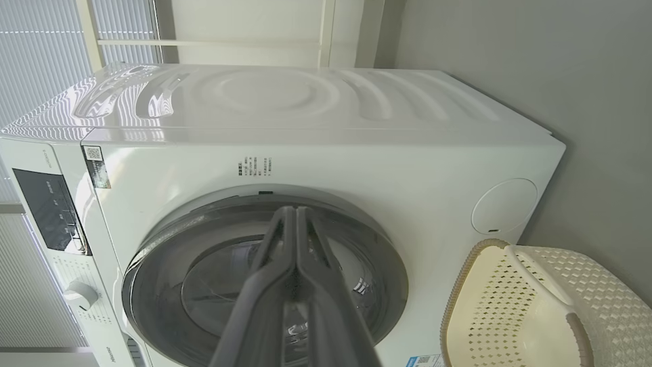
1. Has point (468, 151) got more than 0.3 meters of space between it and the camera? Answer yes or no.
Yes.
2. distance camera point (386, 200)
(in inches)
19.2 inches.
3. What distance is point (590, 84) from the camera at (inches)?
18.2 inches.
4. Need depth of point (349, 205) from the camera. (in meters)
0.463 meters.
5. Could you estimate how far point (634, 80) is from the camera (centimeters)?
40.5 centimeters.
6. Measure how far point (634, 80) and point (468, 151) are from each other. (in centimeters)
19.7 centimeters.
